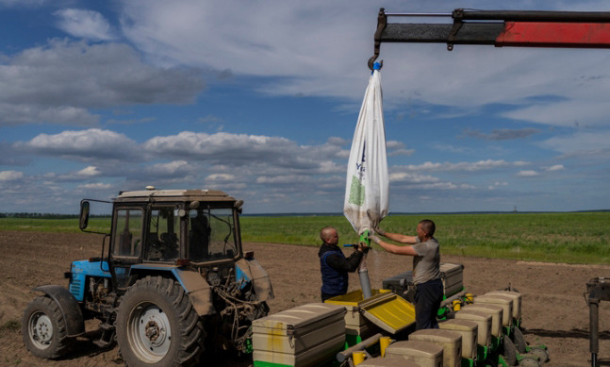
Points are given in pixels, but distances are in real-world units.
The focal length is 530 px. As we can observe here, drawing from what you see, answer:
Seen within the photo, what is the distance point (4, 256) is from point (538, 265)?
21.0 metres

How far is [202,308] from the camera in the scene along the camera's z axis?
6.42 m

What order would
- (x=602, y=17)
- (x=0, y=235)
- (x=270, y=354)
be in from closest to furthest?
1. (x=270, y=354)
2. (x=602, y=17)
3. (x=0, y=235)

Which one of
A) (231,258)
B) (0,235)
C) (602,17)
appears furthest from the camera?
(0,235)

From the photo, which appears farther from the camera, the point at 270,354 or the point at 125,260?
the point at 125,260

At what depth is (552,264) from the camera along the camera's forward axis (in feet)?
61.8

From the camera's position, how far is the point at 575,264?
61.9ft

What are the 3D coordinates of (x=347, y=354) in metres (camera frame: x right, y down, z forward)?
(0.44, 1.76, 5.48)

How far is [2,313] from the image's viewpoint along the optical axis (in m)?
10.6

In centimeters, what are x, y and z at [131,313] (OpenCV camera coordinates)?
(-222, 167, 679)

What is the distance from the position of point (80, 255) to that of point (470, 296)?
1873cm

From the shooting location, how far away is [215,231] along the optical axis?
7391 mm

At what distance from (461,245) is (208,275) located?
2303 cm

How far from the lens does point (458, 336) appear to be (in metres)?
5.75

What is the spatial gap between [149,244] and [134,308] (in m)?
0.89

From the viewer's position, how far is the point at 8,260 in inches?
792

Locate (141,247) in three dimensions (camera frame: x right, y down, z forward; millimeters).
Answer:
(-2219, 872, 7207)

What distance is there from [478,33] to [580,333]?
20.2ft

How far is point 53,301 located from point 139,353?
193 cm

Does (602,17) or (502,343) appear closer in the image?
(602,17)

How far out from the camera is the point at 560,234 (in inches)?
1747

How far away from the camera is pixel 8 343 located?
859cm

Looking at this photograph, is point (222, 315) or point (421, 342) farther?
point (222, 315)
